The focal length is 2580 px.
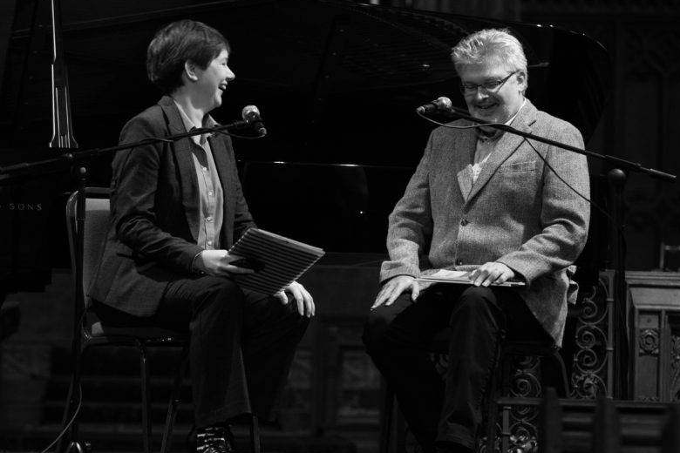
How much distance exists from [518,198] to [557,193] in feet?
0.36

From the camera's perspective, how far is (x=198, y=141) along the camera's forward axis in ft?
21.7

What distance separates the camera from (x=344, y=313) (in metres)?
14.3

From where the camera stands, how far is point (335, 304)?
1440 cm

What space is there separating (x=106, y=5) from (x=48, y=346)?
5.77 m

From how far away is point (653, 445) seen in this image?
3.96 meters

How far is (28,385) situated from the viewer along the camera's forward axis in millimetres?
13961

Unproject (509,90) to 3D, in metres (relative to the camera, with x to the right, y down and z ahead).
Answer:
(0.43, -0.34, 6.52)

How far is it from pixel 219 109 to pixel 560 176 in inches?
108

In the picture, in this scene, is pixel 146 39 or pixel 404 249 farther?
pixel 146 39

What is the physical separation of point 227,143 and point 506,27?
221 cm

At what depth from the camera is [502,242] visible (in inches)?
254

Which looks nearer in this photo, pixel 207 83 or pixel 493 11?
pixel 207 83

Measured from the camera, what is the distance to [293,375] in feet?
45.7

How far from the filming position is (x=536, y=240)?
6.31m

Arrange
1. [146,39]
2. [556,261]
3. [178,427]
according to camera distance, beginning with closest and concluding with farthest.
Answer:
[556,261]
[146,39]
[178,427]

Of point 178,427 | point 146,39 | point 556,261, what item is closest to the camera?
point 556,261

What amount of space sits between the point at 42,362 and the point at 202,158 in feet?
25.5

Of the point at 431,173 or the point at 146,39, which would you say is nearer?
the point at 431,173

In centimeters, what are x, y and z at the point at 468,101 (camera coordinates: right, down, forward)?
(33, -32, 659)

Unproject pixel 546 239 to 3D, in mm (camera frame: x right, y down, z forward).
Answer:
(504, 31, 6306)

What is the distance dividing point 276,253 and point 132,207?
0.51 metres

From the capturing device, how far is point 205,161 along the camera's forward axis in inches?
260
